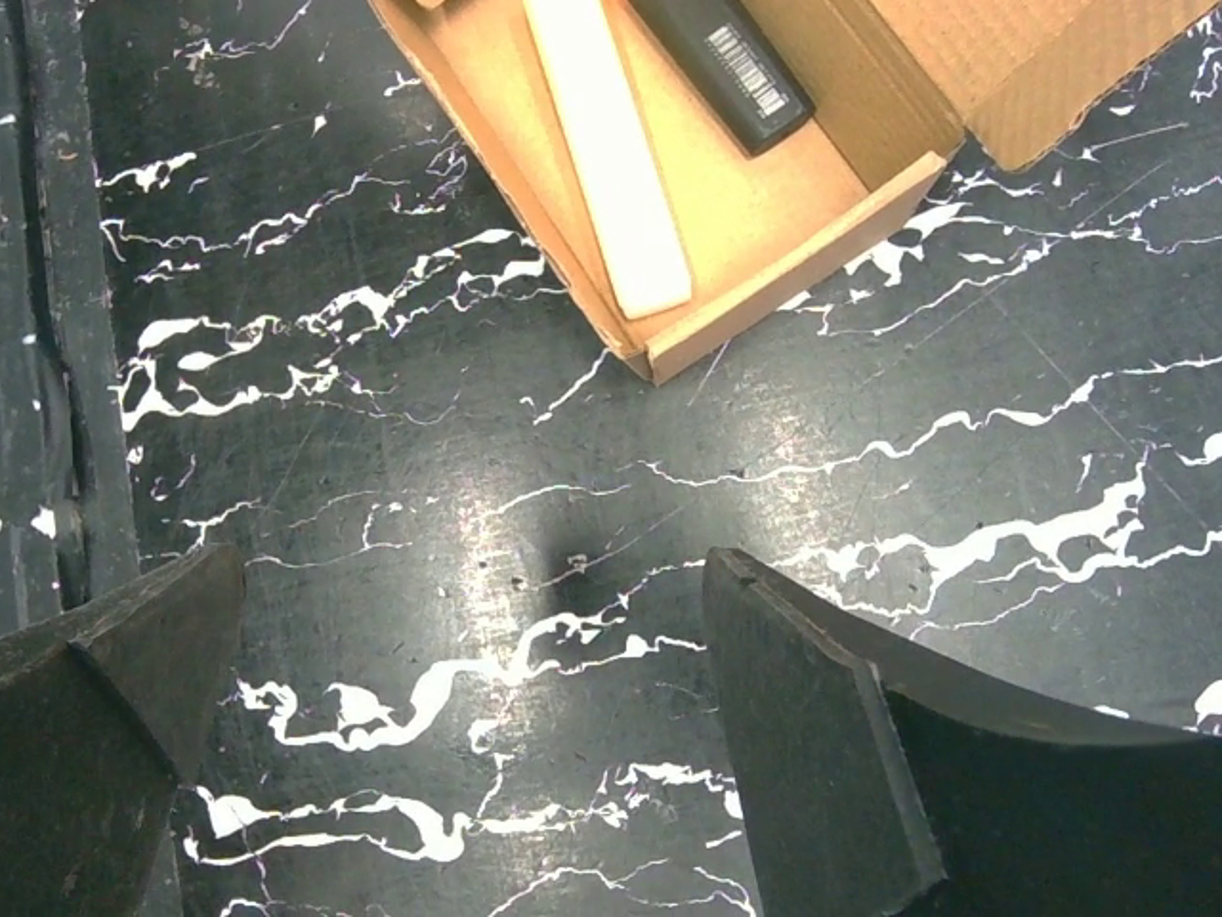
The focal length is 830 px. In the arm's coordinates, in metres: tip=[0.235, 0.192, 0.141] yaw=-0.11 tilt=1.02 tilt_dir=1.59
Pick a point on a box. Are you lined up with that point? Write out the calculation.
Box: at (915, 67)
Spot straight below the gripper: (563, 569)
Error right in the image ≈ 0.099 m
Error up in the image ≈ 0.122 m
Image right, in the arm's axes = (cos(yaw), sin(yaw)) = (cos(-0.11), sin(-0.11)) = (0.994, -0.110)
Image up, in the arm's axes = (-sin(yaw), cos(yaw)) = (0.110, 0.994)
Move = error right × image right + error up × image up = 0.099 × (0.994, -0.110) + 0.122 × (0.110, 0.994) = (0.112, 0.110) m
Goal = tip + move = (0.235, 0.192) + (0.112, 0.110) = (0.347, 0.302) m
Distance to move = √(0.112² + 0.110²) = 0.157 m
Lined up (within 0.02 m)? 0.157 ≥ 0.02, so no
